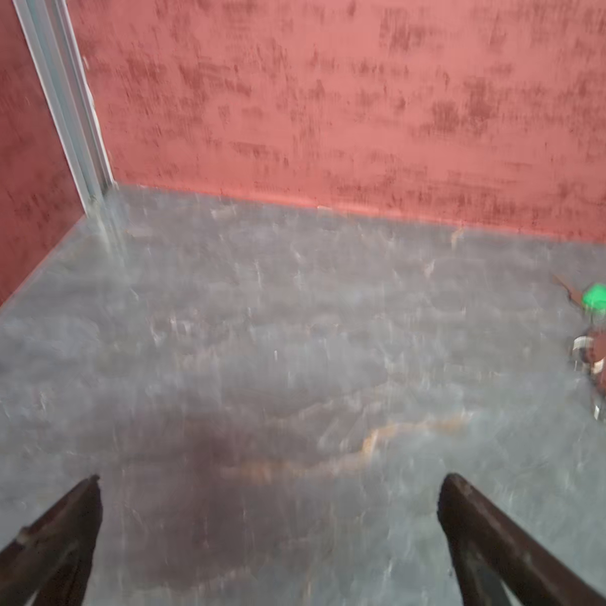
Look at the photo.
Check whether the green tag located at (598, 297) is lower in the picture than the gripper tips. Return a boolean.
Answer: false
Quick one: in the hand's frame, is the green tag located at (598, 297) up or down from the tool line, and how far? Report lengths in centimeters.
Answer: 6.0 centimeters down
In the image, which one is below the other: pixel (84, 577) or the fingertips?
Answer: pixel (84, 577)
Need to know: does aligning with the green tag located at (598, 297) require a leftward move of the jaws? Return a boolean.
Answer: false
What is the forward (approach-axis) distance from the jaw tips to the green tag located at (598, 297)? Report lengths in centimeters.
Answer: 23.6 centimeters
